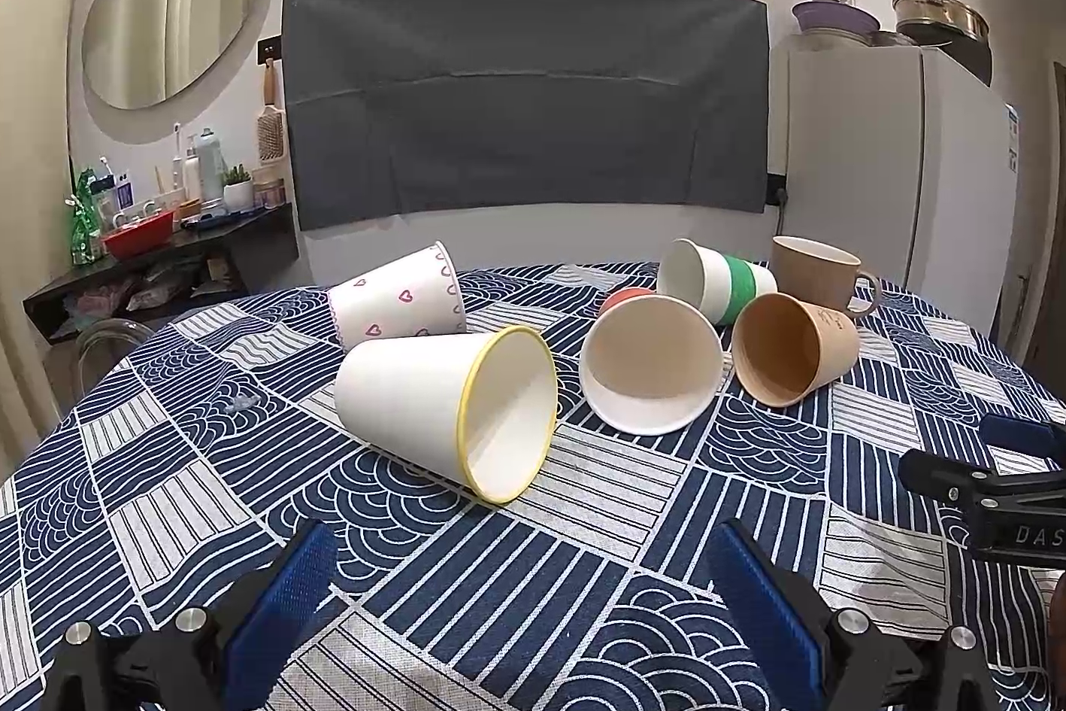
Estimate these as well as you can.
[request] If the robot visits the brown paper cup at (x=790, y=346) first and then the heart-print cup at (x=406, y=298), which way does it travel between them, left or right?
[reply] left
[request] Which vertical line of a 3x3 composition grid lies closer to the beige mug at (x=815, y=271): right or left?
[reply] right
[request] Suppose both were swapped for identical balls at the same spots. Which ball would appear larger, the beige mug or the yellow-rimmed white cup at (x=464, y=407)?
[reply] the yellow-rimmed white cup
[request] If this scene were split into depth-ordered layers for compositing, would the layer for the yellow-rimmed white cup at (x=464, y=407) sit below the layer for the heart-print cup at (x=406, y=298)?
[reply] no
[request] Seen from the camera, is the motion right or left when the hand shifts sideways from where the beige mug is to where the heart-print cup at (x=406, y=298) is?
[reply] left
[request] Suppose the yellow-rimmed white cup at (x=464, y=407) and the brown paper cup at (x=790, y=346) switched positions. On which side of the brown paper cup at (x=790, y=346) would the yellow-rimmed white cup at (x=464, y=407) then be, right or left?
[reply] right
